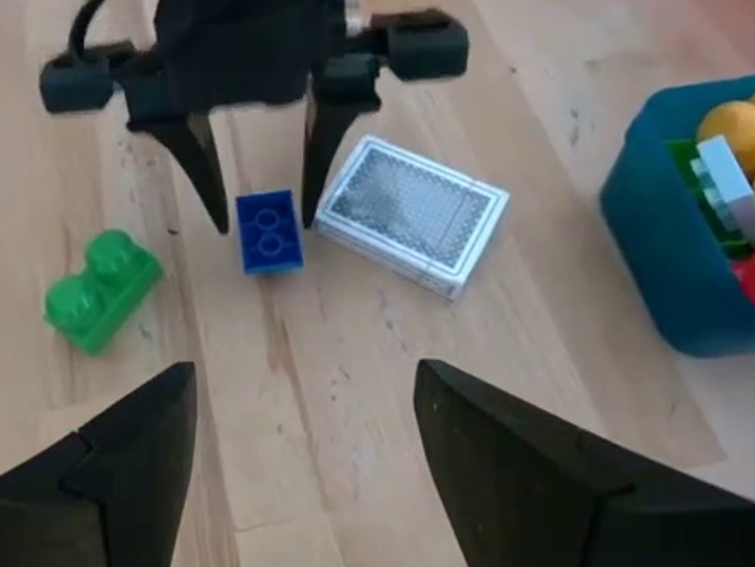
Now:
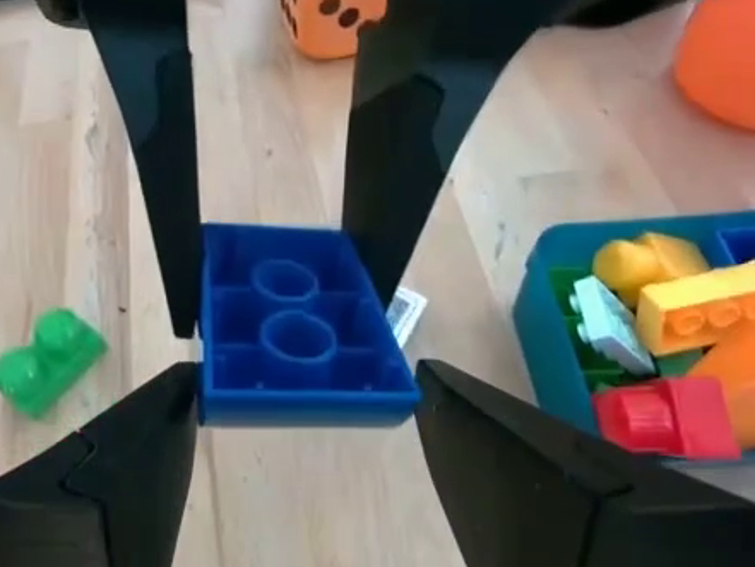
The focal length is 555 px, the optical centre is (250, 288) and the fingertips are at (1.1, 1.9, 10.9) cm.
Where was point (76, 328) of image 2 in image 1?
[130, 250]
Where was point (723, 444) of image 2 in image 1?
out of view
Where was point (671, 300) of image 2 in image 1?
out of view
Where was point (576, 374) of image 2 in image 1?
[709, 241]
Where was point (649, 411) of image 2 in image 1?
out of view
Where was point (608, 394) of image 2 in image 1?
out of view
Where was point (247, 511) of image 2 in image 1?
[341, 428]
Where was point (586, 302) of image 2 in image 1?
[713, 164]
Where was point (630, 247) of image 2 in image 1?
[747, 106]
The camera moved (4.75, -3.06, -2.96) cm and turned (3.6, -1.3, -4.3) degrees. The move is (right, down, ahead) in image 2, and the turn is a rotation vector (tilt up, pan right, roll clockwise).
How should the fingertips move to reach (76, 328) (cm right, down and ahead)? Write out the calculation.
Same point in image 1: (130, 250)
Lens distortion: small
Without the rotation = (130, 250) rotated by (-3.6, 1.3, 4.3) degrees = (145, 277)
Disparity in x = 145 - 76 = 69 px
Pixels from centre = 145 - 250 = -105 px
Depth = (focal length × move right - pixels from centre × move ahead) / disparity = (555 × 4.75 - (-105) × (-2.96)) / 69 = (2636.25 - 310.8) / 69 = 2325.45 / 69 = 33.7 cm
Right of the camera = (x - centre x) × depth / focal length = (76 - 250) × 33.7 / 555 = -10.6 cm
Down from the camera = (y - centre y) × depth / focal length = (328 - 288) × 33.7 / 555 = 2.4 cm
From the fingertips = (right, down, depth) - fingertips = (-10.6, 2.4, 33.7) - (1.1, 1.9, 10.9) = (-11.7, 0.5, 22.8) cm
Between the fingers? no
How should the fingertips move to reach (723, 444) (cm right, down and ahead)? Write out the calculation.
Same point in image 1: out of view, so can't triangulate
Estimated depth ≈ 21.1 cm
Right of the camera ≈ 18.2 cm
Down from the camera ≈ 6.0 cm
From the fingertips = (right, down, depth) - fingertips = (18.2, 6.0, 21.1) - (1.1, 1.9, 10.9) = (17.1, 4.1, 10.2) cm
Between the fingers? no
